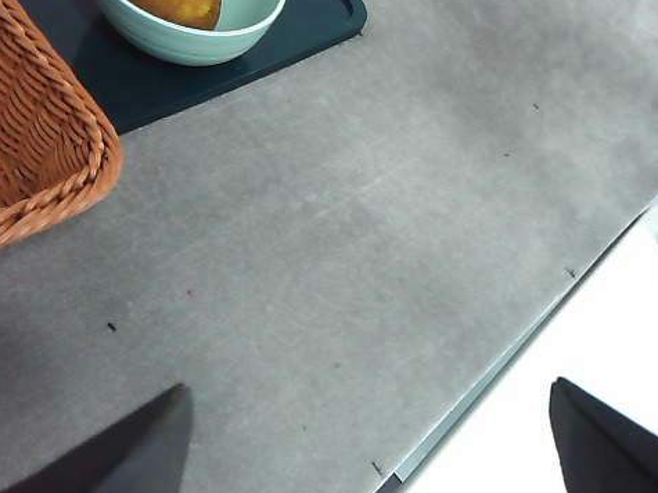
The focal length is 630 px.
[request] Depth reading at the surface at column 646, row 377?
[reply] Approx. 43.7 centimeters
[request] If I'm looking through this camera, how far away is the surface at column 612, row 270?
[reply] Approx. 47.5 centimeters
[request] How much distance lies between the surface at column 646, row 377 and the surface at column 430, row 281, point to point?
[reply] Approx. 17.7 centimeters
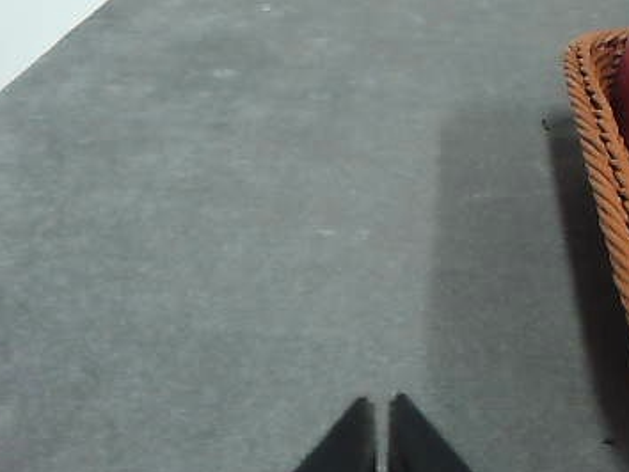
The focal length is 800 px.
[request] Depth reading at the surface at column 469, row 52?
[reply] Approx. 56.4 centimeters
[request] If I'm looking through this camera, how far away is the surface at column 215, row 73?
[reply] Approx. 54.5 centimeters
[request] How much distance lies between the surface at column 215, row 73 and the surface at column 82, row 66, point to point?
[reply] Approx. 9.3 centimeters
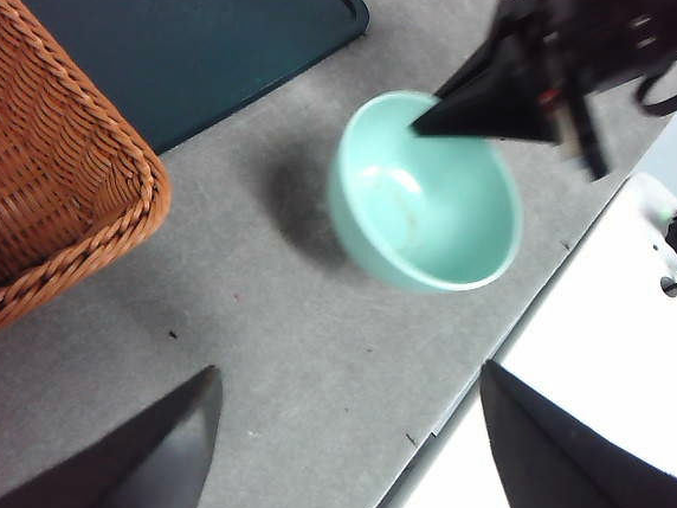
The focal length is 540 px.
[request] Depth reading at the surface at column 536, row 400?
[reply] Approx. 9.9 centimeters
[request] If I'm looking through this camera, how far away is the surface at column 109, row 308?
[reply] Approx. 30.6 centimeters
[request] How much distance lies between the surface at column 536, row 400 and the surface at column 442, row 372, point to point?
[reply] Approx. 27.0 centimeters
